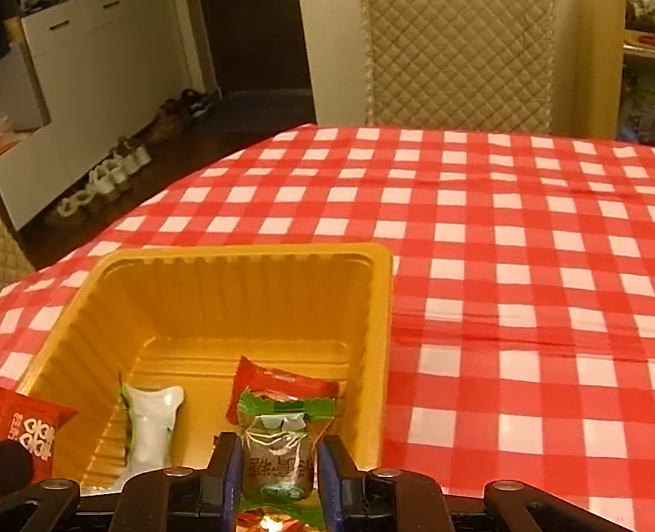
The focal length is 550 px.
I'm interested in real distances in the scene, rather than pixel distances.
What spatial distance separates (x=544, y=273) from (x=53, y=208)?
90.36 inches

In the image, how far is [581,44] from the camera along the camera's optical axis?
1.213 meters

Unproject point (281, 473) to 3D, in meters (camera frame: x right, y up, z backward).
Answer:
(-0.010, -0.049, -0.126)

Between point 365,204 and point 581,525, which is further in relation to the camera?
point 365,204

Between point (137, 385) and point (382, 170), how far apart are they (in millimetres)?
368

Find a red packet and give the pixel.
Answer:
(272, 384)

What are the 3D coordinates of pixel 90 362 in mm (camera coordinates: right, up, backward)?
(-161, -64, -351)

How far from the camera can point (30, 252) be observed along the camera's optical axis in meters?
2.100

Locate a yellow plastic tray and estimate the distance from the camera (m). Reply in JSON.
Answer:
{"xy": [200, 283], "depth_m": 0.397}

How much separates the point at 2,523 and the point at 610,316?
42.2 centimetres

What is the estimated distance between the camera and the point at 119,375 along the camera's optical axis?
376 millimetres

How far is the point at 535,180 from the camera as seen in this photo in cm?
56.8

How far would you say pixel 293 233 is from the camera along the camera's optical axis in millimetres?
527

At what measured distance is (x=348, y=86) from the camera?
152.5 centimetres

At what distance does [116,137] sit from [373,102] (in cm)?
180.7

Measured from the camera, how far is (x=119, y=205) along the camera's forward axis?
234.5 centimetres

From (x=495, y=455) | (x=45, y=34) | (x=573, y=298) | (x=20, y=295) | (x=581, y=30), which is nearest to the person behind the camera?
(x=495, y=455)

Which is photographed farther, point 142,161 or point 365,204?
point 142,161

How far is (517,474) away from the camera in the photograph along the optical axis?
29.5cm
